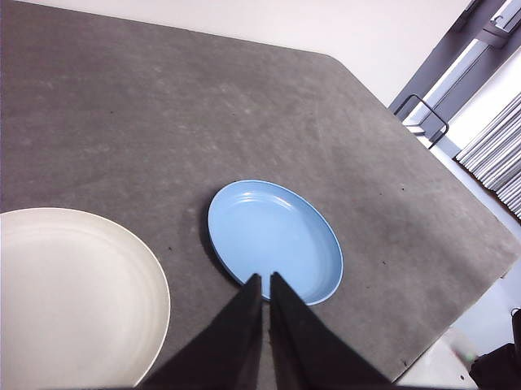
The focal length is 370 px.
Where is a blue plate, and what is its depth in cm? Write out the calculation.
Position in the image: (266, 231)
Opposite edges: (210, 204), (340, 281)
Apparent size = sqrt((340 - 210)^2 + (281 - 204)^2) = 151 px
Actual size: about 19.7 cm
Depth = focal length * actual size / apparent size = 370 * 19.7 / 151 = 48.3 cm
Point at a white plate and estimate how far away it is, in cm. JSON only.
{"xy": [85, 296], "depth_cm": 35.3}
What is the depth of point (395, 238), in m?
0.663
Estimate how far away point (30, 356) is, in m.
0.299
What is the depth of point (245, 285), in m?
0.111
